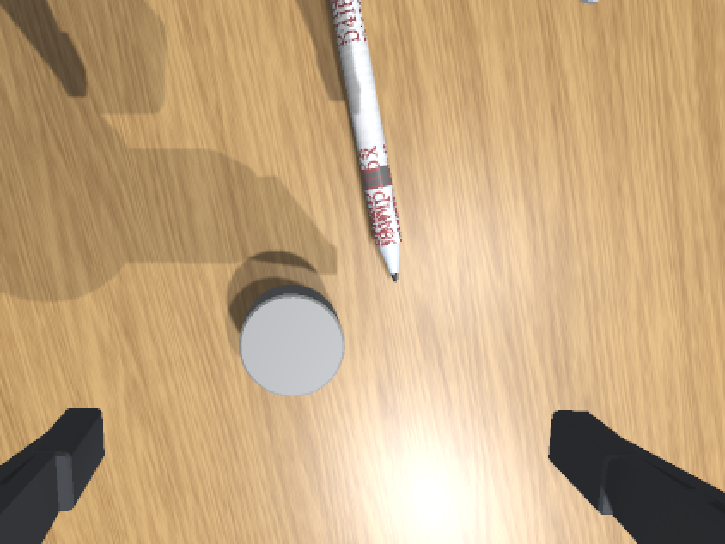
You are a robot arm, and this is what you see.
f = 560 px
Q: In the actual world, the cylinder at <291, 340> is how far from the pen at <361, 88>? (Unit: mm) A rough figure will do.
A: 97 mm
Q: Give me the depth of the pen at <361, 88>. (Unit: mm) A rough figure will do.
A: 207 mm
Q: Which object has the greater depth, the cylinder at <291, 340> or point <691, 179>?
A: point <691, 179>
Q: How far off is point <406, 462> from whoever took this picture? (Unit: mm) A rough figure will do.
A: 245 mm
